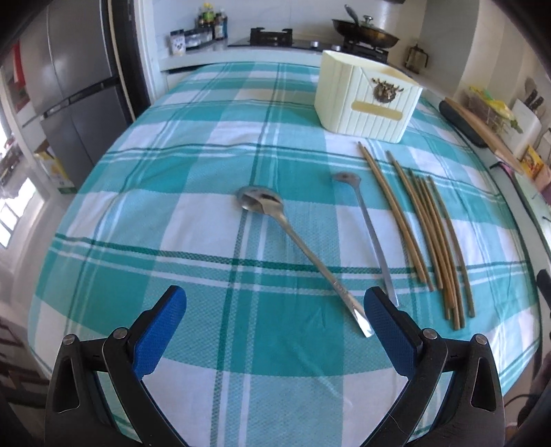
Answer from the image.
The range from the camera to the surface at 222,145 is 28 centimetres.
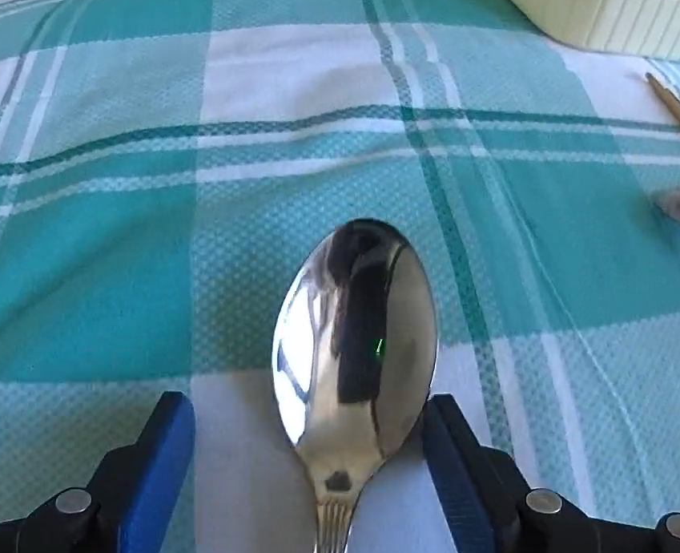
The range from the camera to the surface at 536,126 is 19 centimetres.
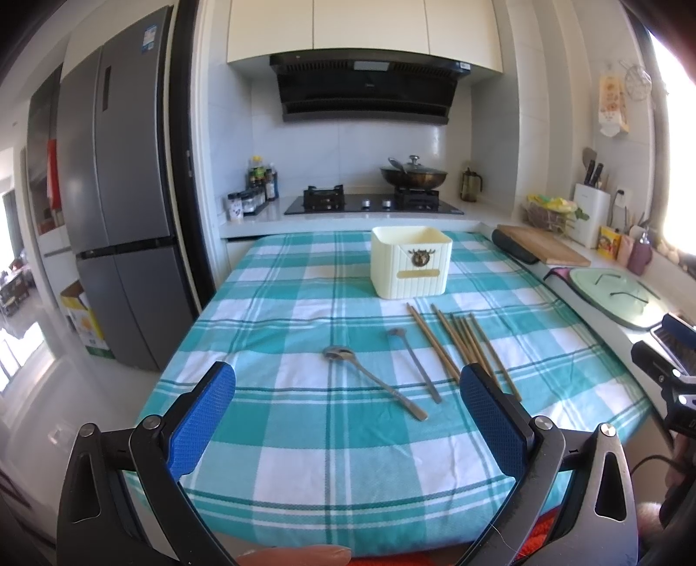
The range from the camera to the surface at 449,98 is 104 centimetres.
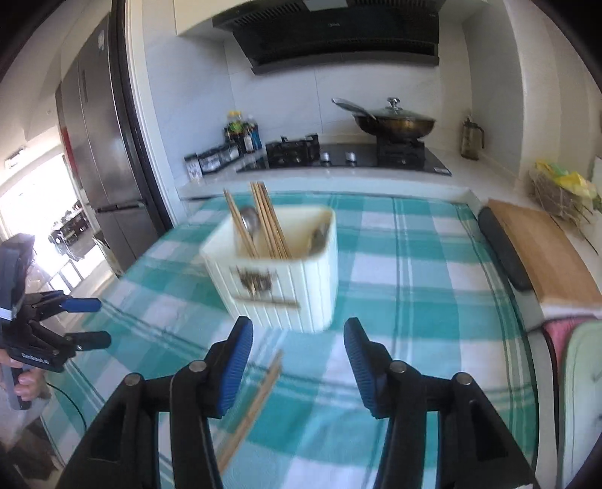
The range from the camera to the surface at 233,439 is 19 centimetres.
